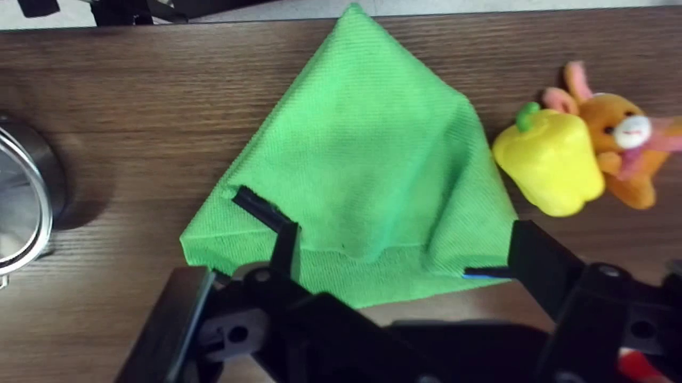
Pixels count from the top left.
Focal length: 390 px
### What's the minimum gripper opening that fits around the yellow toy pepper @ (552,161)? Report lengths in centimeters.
6.6 cm

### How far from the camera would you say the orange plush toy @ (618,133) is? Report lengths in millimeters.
219 mm

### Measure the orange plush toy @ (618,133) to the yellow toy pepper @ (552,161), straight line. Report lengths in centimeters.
4.0 cm

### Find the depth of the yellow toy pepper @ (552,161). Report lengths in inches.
8.7 in

